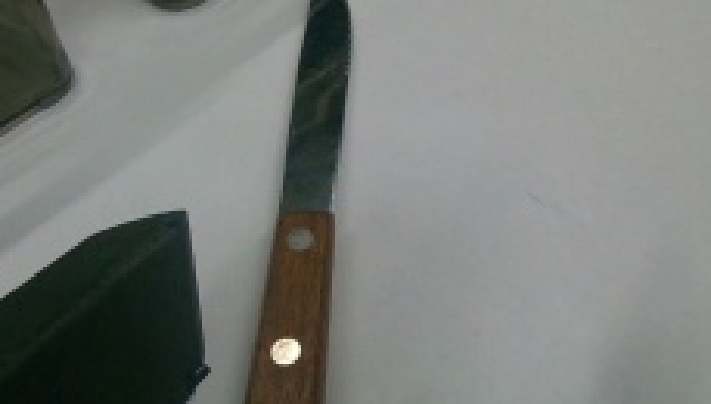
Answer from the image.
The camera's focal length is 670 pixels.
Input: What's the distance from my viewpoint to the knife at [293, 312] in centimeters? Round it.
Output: 14 cm
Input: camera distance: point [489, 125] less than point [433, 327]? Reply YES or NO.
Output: NO
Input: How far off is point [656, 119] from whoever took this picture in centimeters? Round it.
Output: 19 cm
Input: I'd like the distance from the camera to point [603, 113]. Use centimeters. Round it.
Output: 19 cm
